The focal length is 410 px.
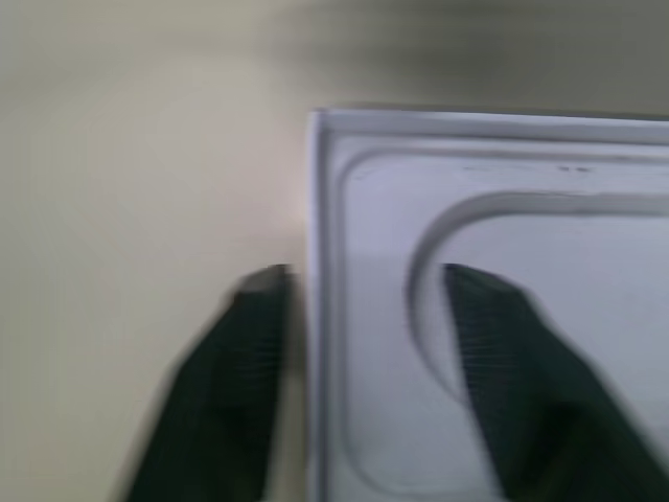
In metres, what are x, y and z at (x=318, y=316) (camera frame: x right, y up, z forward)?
(-0.003, -0.016, 0.101)

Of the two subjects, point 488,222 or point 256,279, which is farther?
point 488,222

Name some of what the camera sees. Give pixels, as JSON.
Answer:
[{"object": "white moulded insert", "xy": [522, 241]}]

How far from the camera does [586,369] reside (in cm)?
6.8

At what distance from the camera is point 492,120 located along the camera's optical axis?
4.68 inches

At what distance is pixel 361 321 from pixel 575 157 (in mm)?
79

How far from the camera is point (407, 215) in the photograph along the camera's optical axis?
113 millimetres

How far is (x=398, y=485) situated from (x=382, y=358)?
0.028m

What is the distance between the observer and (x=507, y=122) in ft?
0.388

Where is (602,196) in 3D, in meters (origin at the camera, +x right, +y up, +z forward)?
(0.080, 0.016, 0.119)

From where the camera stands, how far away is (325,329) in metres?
0.100

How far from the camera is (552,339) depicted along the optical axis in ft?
0.232

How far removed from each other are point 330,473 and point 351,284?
0.142 feet

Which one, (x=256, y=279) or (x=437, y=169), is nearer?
(x=256, y=279)

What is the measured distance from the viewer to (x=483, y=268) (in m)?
0.112

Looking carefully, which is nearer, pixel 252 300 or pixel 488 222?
pixel 252 300

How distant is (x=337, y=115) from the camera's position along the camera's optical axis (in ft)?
0.382
